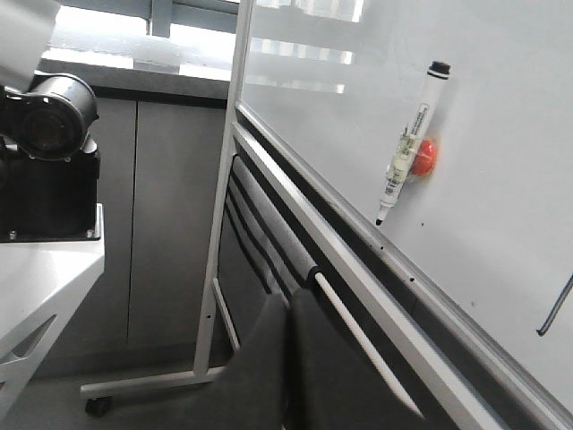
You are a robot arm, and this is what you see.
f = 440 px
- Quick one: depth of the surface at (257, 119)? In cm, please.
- Close to 74.7 cm.
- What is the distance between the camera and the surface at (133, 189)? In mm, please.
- Estimated at 1030 mm.
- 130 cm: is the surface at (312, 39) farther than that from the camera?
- No.
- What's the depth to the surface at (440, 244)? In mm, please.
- 335 mm or so.
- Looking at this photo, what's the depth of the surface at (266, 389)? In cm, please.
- It's about 7.0 cm away.
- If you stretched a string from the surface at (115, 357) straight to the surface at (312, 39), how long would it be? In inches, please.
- roughly 42.9 in
